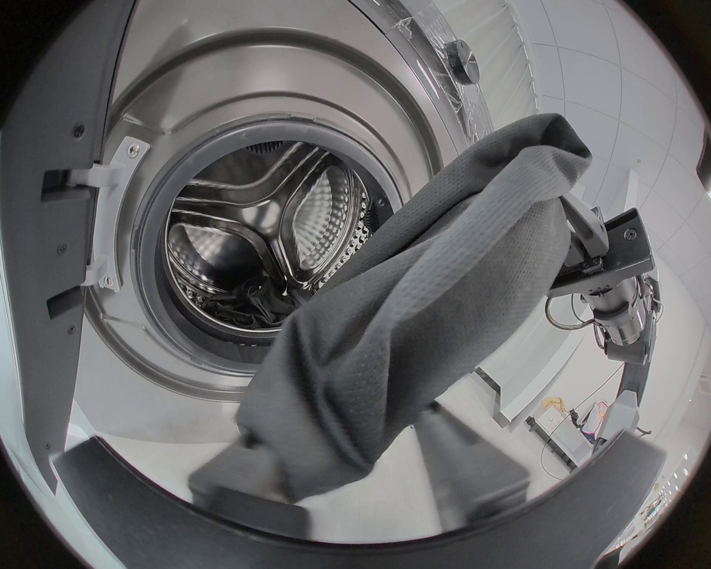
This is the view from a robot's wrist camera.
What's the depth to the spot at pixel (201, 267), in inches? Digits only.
15.2
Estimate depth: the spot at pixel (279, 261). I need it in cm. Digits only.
49.6
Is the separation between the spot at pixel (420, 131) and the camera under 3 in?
no
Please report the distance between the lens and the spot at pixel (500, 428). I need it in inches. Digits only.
44.0
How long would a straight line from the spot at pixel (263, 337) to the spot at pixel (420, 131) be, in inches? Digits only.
14.6
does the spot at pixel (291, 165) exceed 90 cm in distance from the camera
no
